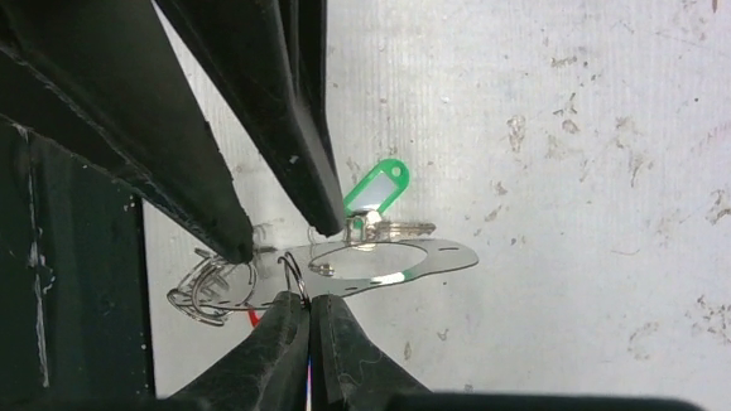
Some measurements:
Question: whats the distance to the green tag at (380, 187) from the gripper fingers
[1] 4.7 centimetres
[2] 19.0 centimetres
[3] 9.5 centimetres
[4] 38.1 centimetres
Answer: [2]

